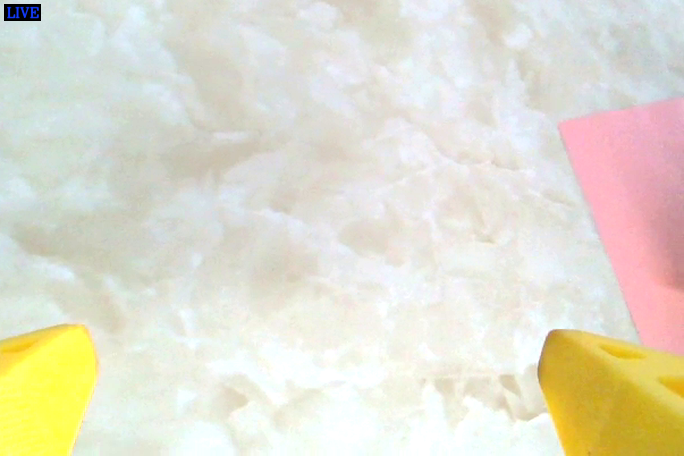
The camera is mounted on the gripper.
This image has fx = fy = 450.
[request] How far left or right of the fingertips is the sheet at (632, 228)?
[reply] About 193 mm right.
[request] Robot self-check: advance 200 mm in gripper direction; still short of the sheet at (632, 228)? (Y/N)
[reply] N.
